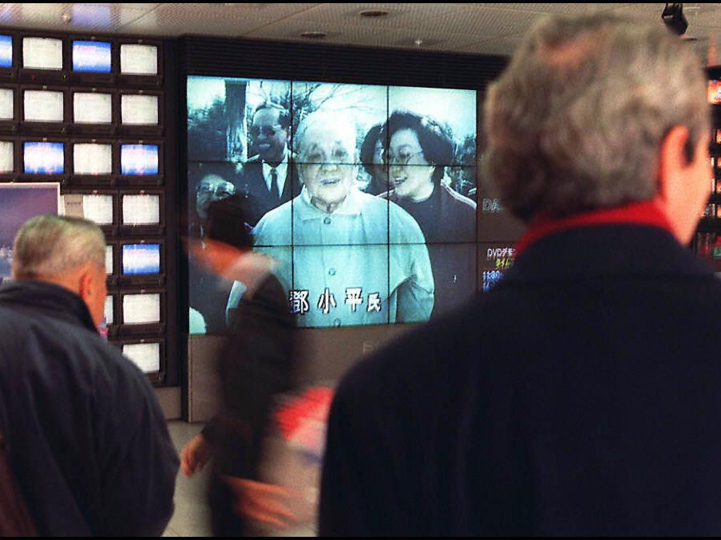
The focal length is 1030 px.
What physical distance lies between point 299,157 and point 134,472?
6197 mm

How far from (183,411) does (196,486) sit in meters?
2.11

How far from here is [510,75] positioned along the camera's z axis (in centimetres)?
98

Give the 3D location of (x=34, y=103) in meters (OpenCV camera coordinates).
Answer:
(-2.40, -1.23, 7.56)

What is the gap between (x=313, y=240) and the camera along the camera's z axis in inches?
329

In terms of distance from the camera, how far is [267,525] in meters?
3.07

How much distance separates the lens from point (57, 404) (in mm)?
2109

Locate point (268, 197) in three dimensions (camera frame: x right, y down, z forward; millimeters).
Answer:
(-730, -577, 8163)

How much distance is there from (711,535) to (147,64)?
749 cm

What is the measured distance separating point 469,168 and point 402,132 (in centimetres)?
74

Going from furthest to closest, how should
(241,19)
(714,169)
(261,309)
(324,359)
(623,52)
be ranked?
(714,169) → (324,359) → (241,19) → (261,309) → (623,52)

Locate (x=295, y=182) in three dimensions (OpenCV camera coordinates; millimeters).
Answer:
(-526, -705, 8250)

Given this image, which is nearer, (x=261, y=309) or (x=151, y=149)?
(x=261, y=309)

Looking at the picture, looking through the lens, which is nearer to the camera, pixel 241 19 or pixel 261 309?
pixel 261 309

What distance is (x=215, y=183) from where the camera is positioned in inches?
314

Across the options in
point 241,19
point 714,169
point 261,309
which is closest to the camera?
point 261,309

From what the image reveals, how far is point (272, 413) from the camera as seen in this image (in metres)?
3.09

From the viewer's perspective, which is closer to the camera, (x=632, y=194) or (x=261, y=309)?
(x=632, y=194)

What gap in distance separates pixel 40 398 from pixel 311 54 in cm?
660

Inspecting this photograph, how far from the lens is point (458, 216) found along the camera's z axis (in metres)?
9.00

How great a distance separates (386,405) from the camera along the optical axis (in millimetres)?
942

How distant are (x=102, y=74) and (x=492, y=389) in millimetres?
7301

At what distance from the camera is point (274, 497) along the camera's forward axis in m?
3.03
